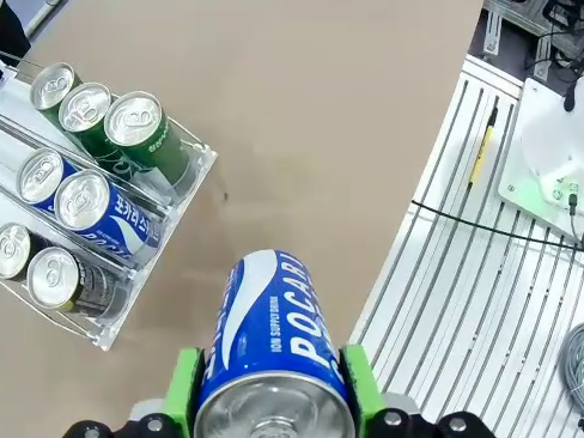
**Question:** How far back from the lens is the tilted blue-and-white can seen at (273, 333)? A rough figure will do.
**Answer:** 5 inches

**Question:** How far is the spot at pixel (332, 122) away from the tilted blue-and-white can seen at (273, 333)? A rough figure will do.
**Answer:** 16 inches

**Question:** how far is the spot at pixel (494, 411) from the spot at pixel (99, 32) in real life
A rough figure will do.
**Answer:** 31 inches

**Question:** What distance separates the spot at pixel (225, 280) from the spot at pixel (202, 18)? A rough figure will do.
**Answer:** 14 inches

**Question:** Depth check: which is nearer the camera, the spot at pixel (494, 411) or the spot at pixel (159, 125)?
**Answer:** The spot at pixel (159, 125)

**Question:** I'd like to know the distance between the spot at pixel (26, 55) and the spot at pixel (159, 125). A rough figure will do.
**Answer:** 16 inches

